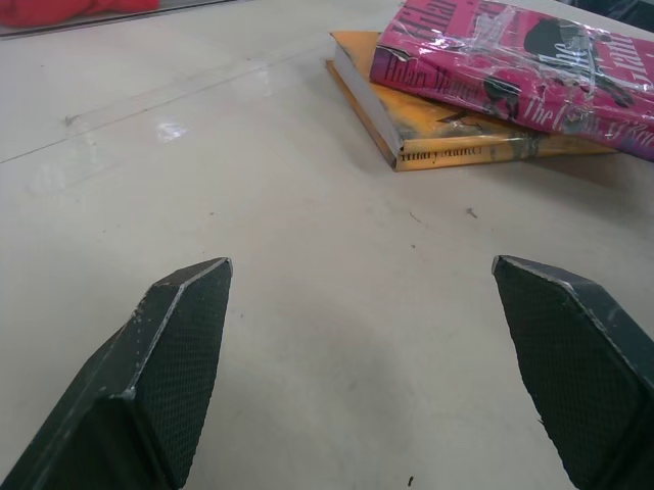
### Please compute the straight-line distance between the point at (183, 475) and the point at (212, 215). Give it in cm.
15.1cm

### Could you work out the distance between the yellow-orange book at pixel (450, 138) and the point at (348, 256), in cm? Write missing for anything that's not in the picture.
11.6cm

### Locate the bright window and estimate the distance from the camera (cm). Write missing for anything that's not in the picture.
missing

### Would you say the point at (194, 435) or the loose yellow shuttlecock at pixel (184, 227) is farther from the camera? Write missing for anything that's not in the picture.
missing

